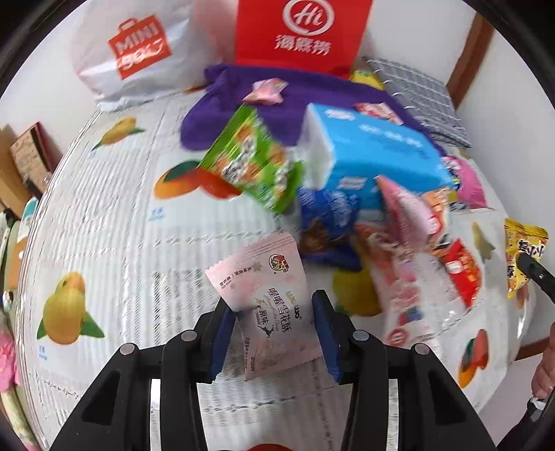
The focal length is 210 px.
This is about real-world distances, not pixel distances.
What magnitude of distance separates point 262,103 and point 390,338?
0.969 ft

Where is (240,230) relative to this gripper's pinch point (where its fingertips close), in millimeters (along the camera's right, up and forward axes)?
(-25, 43, 28)

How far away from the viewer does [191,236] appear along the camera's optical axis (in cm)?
15.0

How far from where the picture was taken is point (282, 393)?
107 mm

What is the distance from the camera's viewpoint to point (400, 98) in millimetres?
299

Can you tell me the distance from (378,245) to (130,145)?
28.0 centimetres

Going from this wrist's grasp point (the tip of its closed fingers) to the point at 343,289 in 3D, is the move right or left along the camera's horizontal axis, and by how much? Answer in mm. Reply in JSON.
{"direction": "right", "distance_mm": 51}

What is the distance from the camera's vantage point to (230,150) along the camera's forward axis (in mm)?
154

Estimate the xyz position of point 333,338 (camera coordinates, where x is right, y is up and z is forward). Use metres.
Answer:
(0.023, -0.037, 0.074)

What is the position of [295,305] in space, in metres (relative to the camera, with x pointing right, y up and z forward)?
(0.011, -0.032, 0.104)

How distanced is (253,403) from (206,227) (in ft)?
0.418

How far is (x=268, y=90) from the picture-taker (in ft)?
0.777

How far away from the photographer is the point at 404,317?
108 millimetres

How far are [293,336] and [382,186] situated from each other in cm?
12.4

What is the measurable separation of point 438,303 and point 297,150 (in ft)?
0.690

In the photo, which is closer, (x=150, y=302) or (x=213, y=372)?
(x=213, y=372)

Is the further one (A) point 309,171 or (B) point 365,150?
(A) point 309,171

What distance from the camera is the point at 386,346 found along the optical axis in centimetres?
7.1

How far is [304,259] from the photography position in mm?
153

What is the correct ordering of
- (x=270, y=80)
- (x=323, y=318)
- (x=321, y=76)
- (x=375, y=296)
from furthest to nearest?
(x=321, y=76), (x=270, y=80), (x=375, y=296), (x=323, y=318)

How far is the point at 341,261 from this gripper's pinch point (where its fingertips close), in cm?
5.7

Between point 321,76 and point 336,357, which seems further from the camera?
point 321,76

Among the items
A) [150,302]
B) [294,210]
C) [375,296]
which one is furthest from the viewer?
[294,210]

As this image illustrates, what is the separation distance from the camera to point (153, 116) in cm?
22.7

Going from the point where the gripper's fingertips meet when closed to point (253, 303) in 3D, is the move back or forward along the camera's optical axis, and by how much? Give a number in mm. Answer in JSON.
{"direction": "back", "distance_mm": 30}

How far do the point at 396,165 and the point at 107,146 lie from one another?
32.3 centimetres

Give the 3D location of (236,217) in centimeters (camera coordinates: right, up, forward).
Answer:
(-2.9, 1.8, 16.4)
